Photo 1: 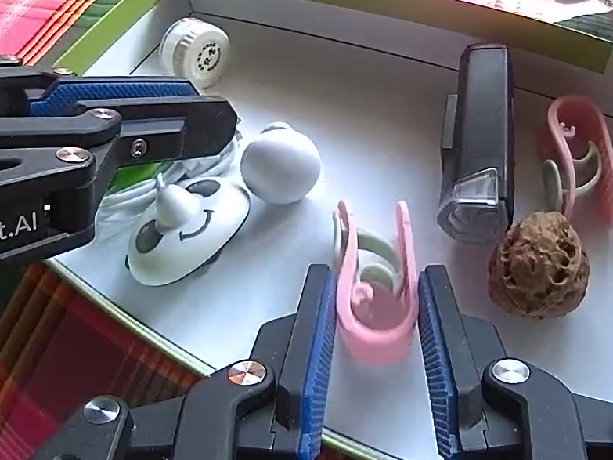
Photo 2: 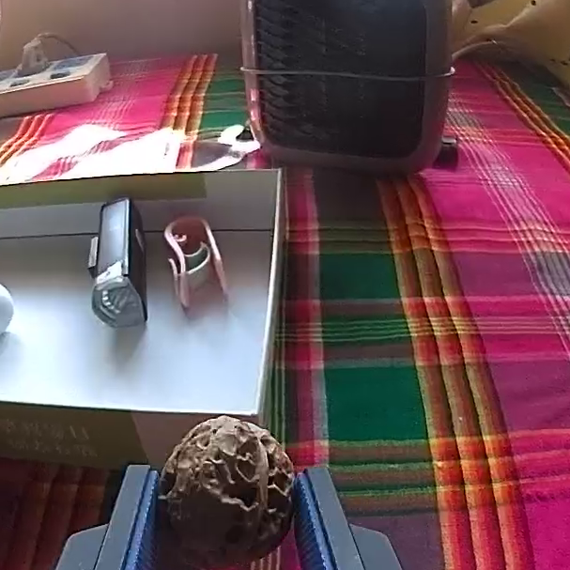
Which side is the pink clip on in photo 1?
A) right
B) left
A) right
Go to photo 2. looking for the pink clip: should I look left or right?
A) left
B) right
A) left
